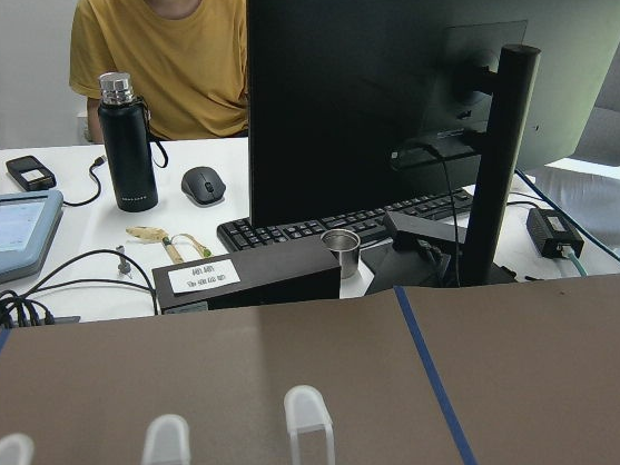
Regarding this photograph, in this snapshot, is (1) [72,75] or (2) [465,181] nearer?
(2) [465,181]

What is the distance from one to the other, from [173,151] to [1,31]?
1.48 meters

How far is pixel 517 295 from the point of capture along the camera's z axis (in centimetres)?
55.5

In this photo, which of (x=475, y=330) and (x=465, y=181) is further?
(x=465, y=181)

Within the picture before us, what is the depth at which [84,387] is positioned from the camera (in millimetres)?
445

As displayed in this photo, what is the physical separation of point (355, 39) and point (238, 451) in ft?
1.28

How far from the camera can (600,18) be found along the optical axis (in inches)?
25.17

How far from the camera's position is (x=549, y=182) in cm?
166.3

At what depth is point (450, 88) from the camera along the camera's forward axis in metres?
0.59

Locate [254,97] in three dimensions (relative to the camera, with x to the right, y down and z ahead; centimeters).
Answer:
(-5.5, -13.4, 50.7)

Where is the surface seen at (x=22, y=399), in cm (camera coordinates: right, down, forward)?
(-24.4, 14.2, 43.4)

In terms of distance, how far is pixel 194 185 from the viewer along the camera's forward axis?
920 mm

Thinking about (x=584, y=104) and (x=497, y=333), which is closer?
(x=497, y=333)

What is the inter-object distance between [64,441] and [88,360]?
0.08 m

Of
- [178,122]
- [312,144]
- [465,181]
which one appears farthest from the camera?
[178,122]

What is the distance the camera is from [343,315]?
0.53 meters

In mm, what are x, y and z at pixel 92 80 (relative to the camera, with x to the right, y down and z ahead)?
(-583, -408, 1376)

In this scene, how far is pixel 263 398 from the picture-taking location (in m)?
0.44

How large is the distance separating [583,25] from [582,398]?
0.45m

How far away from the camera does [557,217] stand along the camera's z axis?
82.2 centimetres

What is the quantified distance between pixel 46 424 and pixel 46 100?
2.16 metres

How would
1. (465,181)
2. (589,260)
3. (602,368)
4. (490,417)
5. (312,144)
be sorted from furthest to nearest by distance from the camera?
1. (589,260)
2. (465,181)
3. (312,144)
4. (602,368)
5. (490,417)

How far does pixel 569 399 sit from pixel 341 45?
0.39 metres
